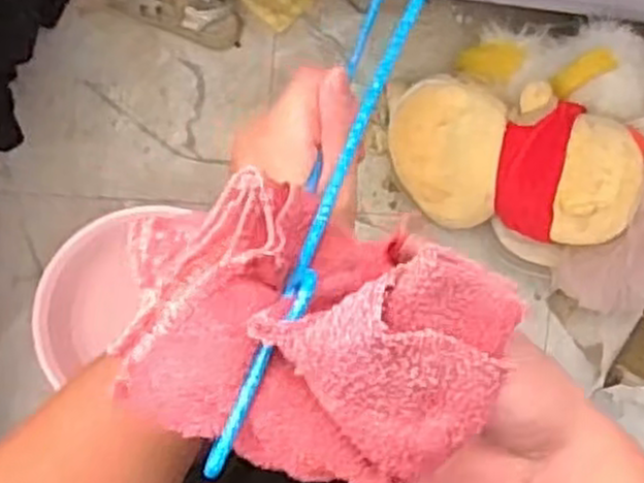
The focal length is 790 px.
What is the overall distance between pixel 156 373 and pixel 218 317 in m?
0.03

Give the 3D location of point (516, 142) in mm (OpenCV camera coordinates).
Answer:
(311, -157, 1231)

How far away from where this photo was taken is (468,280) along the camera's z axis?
23.5cm

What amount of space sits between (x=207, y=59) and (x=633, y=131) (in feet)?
2.40

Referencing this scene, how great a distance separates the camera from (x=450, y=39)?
1.34 meters

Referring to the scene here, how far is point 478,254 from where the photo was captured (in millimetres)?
1435

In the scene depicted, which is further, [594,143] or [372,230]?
[372,230]

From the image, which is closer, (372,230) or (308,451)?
(308,451)

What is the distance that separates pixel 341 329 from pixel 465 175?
1.07 m

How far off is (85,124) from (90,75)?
8.1 cm

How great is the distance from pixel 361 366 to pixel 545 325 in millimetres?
1282

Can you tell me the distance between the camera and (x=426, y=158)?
49.92 inches

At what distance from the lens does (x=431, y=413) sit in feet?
0.81

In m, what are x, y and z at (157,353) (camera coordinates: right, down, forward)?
(-0.051, 0.036, 0.255)

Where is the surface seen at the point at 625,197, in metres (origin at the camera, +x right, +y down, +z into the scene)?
(0.482, -0.070, 1.200)

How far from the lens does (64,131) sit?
139.0cm

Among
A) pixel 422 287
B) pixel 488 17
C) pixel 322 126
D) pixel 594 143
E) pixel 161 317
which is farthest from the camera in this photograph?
pixel 488 17

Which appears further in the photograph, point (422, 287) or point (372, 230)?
point (372, 230)

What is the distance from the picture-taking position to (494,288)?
0.785ft

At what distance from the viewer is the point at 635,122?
1.21m

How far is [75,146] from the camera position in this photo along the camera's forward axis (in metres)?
1.40

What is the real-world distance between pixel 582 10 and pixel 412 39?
30.5 cm

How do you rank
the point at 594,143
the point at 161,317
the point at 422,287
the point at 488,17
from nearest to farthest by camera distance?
the point at 422,287 → the point at 161,317 → the point at 594,143 → the point at 488,17
